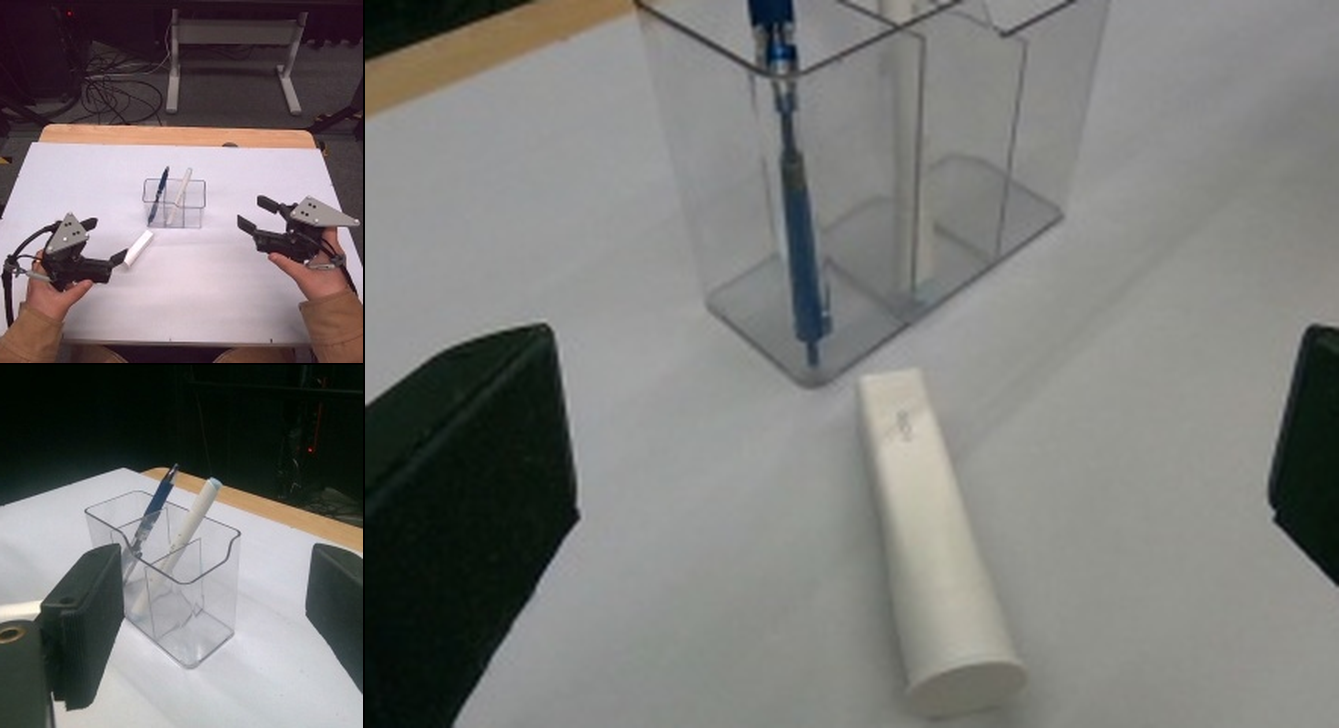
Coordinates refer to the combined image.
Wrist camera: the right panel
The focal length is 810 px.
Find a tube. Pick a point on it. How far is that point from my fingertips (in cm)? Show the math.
Where the fingertips would meet: at (939, 412), depth: about 11.2 cm
Tube: at (935, 543), depth: about 18.6 cm
Forward = object depth - fingertip depth = 18.6 - 11.2 = 7.4 cm
Right of the fingertips: about 0.6 cm
Down from the fingertips: about 3.2 cm
Straight-line distance = sqrt(forward^2 + right^2 + down^2) = sqrt(7.4^2 + 0.6^2 + 3.2^2) = 8.1 cm
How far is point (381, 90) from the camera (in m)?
0.410
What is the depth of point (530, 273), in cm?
28.9
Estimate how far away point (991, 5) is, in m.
0.266
